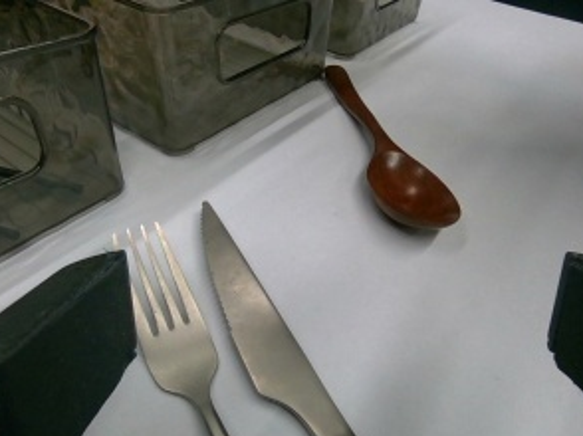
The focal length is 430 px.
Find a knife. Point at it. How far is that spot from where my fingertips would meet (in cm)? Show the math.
Where the fingertips would meet: pixel (340, 266), depth ≈ 11.4 cm
Knife: pixel (284, 379), depth ≈ 15.0 cm
Forward = object depth - fingertip depth = 15.0 - 11.4 = 3.6 cm
Right of the fingertips ≈ -1.6 cm
Down from the fingertips ≈ 4.2 cm
Distance = √(forward² + right² + down²) = √(3.6² + (-1.6)² + 4.2²) = 5.8 cm
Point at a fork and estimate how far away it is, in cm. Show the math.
Position in the image: (175, 341)
Edges: (147, 368), (210, 343)
Size in the image = √((210 - 147)² + (368 - 343)²) = 68 px
Actual size ≈ 2.3 cm
Depth = focal length · actual size / size in the image = 430 · 2.3 / 68 = 14.5 cm
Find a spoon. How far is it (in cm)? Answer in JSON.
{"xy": [413, 195], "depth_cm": 20.9}
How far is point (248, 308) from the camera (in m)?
0.17
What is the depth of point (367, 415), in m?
0.15
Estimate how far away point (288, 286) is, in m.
0.18
